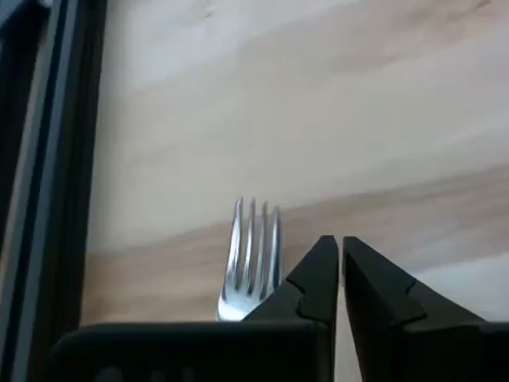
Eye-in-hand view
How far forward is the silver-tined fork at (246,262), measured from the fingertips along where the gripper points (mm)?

22

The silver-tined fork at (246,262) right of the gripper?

No.

